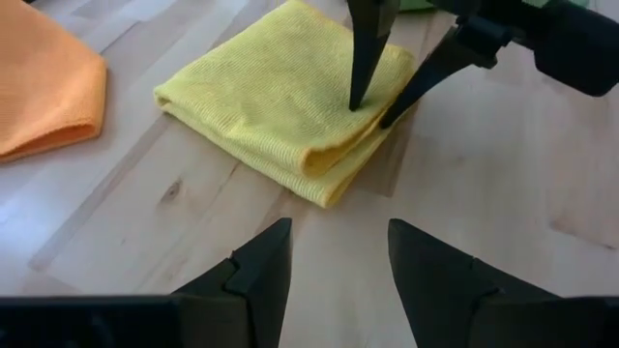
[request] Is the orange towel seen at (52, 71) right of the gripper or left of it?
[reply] left
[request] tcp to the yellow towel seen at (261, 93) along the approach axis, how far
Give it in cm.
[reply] 13.1
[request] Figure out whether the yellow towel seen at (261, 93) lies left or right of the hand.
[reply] left
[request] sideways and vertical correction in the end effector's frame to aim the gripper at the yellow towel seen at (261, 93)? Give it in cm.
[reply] 4.6 left, 3.6 up
